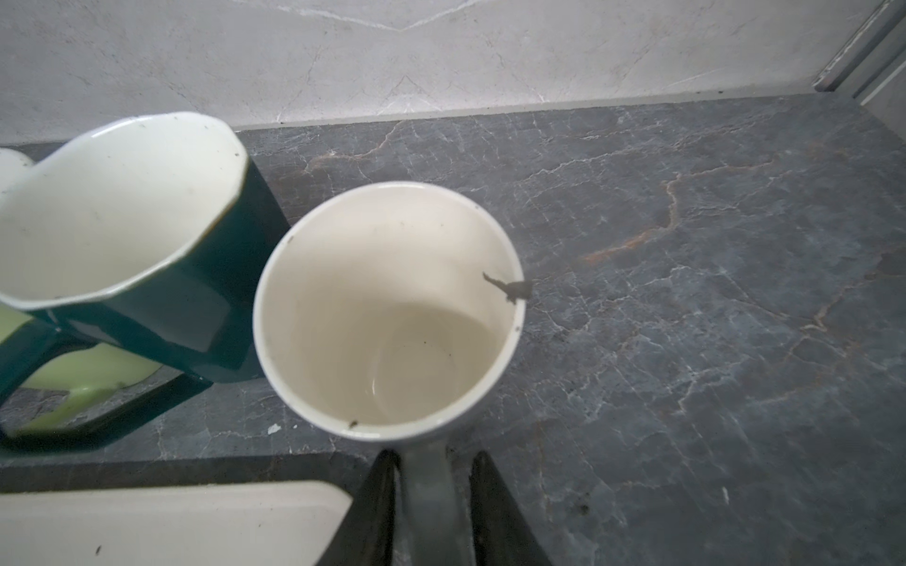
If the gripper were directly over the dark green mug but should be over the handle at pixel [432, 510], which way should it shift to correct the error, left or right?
Right.
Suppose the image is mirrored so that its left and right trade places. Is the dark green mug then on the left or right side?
Right.
